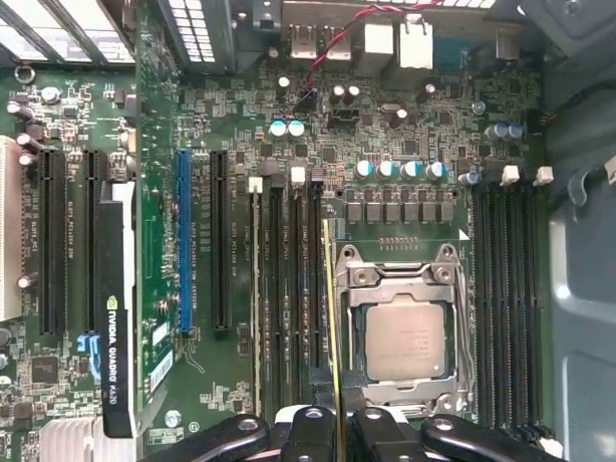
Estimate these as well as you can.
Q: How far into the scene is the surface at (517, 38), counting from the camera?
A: approx. 209 mm
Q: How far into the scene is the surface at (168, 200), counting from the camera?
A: approx. 171 mm
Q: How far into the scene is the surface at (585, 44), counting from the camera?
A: approx. 173 mm
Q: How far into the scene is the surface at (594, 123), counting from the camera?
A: approx. 200 mm
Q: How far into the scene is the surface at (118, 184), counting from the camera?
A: approx. 145 mm
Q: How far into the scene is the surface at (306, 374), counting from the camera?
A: approx. 209 mm
